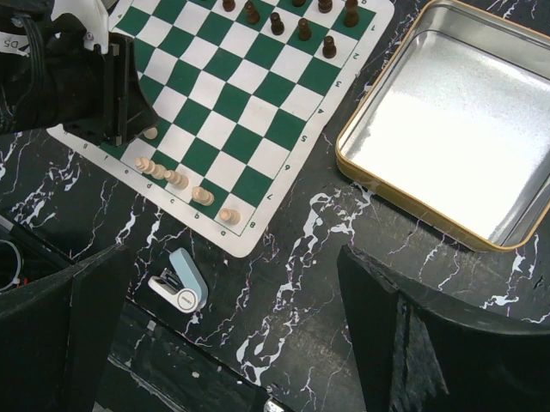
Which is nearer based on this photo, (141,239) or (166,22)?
(141,239)

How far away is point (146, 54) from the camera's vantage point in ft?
1.542

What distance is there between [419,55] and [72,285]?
0.417 metres

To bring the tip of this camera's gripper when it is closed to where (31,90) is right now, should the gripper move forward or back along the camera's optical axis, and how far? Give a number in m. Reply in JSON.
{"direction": "forward", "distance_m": 0.096}

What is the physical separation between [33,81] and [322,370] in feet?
1.180

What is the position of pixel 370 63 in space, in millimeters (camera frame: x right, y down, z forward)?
(105, -157, 418)

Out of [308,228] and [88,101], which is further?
[308,228]

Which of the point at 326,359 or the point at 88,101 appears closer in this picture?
the point at 88,101

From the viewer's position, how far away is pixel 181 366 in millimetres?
411

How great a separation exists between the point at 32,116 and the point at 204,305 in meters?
0.255

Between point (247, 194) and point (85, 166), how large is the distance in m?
0.221

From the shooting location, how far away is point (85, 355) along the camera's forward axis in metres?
0.104

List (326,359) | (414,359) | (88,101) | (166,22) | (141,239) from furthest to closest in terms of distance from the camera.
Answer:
(166,22)
(141,239)
(326,359)
(88,101)
(414,359)

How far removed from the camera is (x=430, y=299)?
91mm

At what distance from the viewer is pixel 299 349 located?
15.35 inches

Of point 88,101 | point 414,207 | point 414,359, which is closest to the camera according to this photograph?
point 414,359

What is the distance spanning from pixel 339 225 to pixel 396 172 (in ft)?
0.263

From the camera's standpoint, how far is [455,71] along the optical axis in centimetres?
39.9

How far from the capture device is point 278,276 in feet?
1.326

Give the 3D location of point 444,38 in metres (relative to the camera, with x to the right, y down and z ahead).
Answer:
(0.178, -0.177, 0.404)

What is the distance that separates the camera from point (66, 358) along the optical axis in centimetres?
9.4

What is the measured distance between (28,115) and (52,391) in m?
0.240

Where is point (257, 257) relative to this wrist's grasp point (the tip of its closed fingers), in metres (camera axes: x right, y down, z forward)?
(-0.003, 0.037, 0.263)

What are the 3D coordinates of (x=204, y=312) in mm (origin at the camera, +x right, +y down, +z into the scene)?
(-79, 119, 413)

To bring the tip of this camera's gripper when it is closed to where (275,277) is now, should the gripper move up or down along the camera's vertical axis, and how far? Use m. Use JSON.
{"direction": "down", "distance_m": 0.059}

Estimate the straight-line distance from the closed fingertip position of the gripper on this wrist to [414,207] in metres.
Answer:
0.260

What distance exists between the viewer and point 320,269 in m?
0.397
